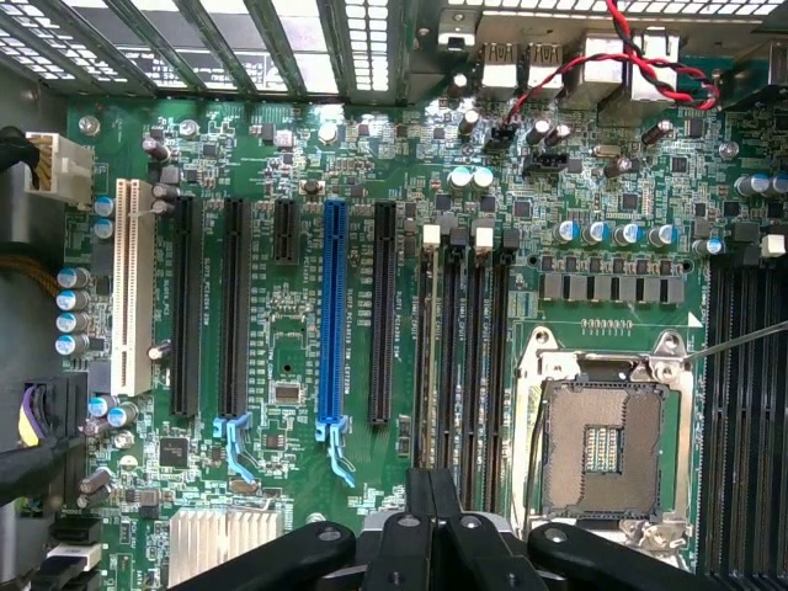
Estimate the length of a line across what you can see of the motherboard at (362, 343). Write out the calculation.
Real size ≈ 27.3 cm
Opposite edges: (58, 344), (704, 342)
Apparent size = √((704 - 58)² + (344 - 342)²) = 646 px
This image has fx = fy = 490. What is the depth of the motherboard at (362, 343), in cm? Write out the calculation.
Distance = focal length · real size / apparent size = 490 · 27.3 / 646 = 20.7 cm
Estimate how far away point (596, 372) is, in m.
0.207
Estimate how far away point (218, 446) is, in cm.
20.7
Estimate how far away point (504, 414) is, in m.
0.207
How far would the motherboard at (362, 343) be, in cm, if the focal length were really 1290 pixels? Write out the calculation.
Distance = focal length · real size / apparent size = 1290 · 27.3 / 646 = 54.5 cm
